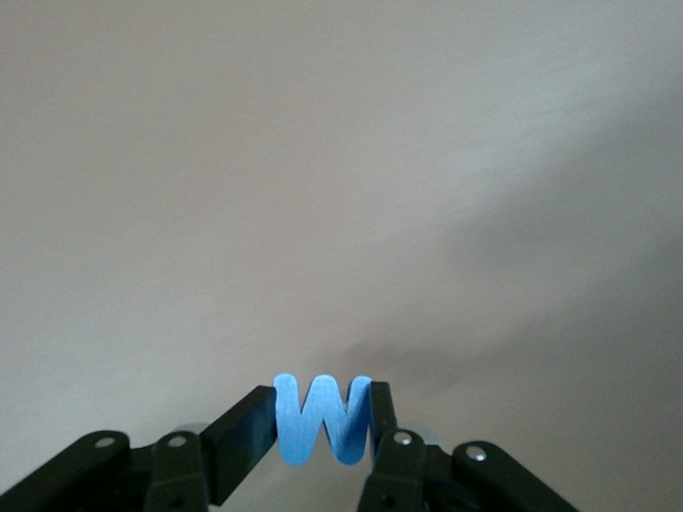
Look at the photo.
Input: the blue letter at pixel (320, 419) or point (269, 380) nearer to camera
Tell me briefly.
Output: The blue letter at pixel (320, 419) is closest.
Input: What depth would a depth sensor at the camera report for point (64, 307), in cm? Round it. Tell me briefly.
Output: Around 22 cm.
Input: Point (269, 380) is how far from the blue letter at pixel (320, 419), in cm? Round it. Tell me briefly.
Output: It's about 7 cm.
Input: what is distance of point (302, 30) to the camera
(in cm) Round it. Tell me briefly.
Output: Around 23 cm.
